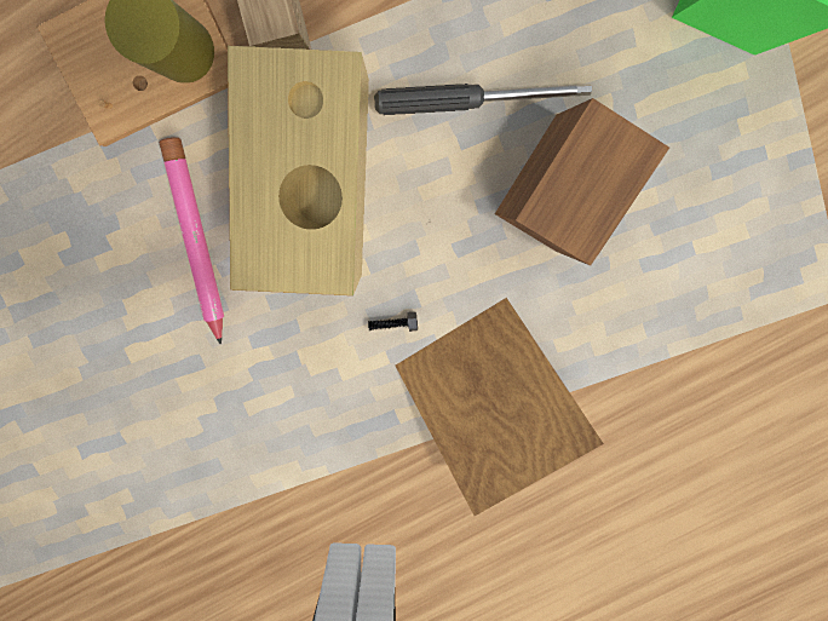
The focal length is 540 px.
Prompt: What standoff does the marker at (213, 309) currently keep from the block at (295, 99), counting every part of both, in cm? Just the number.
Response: 3.3

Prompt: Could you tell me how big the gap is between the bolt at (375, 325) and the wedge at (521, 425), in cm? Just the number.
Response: 1.6

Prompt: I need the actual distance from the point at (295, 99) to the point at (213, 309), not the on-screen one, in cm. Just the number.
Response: 15.9

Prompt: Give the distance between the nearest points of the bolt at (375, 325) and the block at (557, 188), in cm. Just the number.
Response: 8.7

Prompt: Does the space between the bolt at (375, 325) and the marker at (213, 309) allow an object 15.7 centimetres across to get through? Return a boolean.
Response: false

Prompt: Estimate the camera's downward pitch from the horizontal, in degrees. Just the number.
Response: 77

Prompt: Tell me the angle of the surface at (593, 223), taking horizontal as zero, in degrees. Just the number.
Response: 0

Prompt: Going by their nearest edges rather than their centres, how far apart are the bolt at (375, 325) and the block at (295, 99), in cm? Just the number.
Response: 3.2

